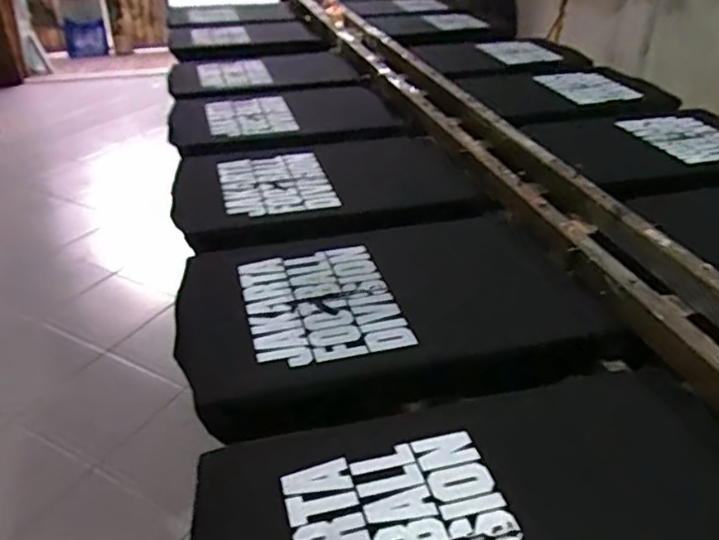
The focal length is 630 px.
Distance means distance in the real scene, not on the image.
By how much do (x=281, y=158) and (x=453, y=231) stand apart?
0.59 meters

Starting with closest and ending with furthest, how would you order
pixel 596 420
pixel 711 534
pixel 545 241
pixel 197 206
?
pixel 711 534
pixel 596 420
pixel 545 241
pixel 197 206

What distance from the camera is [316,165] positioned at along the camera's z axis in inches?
60.73

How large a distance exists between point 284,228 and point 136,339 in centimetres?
140.7

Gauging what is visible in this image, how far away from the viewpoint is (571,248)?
1.14 m

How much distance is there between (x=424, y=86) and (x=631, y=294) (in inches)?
53.12

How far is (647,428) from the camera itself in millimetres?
810

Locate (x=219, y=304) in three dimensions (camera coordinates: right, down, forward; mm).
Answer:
(-231, 57, 1041)

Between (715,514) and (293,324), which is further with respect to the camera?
(293,324)

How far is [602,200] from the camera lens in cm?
131.9

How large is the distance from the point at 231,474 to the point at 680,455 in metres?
0.55

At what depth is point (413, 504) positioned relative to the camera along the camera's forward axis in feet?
2.33

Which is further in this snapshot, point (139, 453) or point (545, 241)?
point (139, 453)

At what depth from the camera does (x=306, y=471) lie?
742 millimetres

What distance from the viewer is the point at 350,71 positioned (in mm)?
2250

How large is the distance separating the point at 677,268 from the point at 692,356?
0.821 ft

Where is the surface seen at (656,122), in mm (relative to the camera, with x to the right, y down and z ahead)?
(839, -418, 1777)

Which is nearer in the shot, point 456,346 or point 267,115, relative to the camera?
point 456,346

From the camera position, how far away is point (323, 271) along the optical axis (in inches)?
44.41

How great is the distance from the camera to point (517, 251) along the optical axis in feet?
3.73

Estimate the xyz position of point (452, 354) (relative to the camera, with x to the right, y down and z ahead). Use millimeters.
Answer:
(136, 123, 918)

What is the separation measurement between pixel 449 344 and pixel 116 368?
1734 mm

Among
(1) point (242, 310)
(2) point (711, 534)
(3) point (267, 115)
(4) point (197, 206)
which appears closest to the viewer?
(2) point (711, 534)
